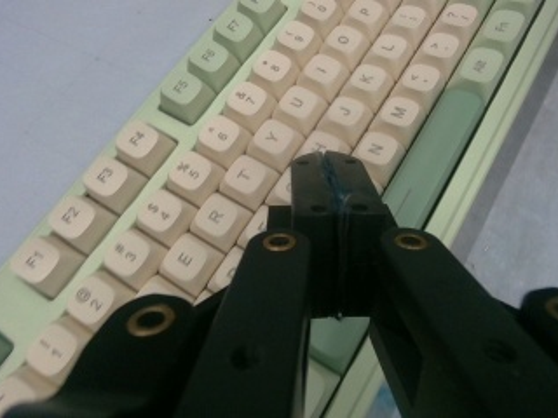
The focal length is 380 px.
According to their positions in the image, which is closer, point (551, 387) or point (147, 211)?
point (551, 387)

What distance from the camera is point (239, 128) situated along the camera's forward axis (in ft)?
0.495

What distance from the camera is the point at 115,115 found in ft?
0.705

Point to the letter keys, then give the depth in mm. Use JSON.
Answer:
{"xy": [222, 208], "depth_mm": 141}

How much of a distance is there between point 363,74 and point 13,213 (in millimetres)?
186

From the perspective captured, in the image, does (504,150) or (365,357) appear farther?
(504,150)

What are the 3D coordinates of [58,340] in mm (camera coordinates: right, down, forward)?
(-73, 44, 129)

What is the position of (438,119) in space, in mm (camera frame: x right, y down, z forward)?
(62, -35, 142)

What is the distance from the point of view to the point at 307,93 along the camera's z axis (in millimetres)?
155

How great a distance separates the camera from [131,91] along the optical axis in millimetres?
220

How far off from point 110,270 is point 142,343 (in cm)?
8.7

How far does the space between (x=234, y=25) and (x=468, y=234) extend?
5.31 inches

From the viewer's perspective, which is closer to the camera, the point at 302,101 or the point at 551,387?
the point at 551,387

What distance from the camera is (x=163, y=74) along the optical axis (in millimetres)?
221

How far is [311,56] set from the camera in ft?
0.541

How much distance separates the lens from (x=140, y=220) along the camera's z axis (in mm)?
141

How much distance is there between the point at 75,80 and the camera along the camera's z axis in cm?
23.2

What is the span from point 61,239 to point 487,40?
18.6 cm
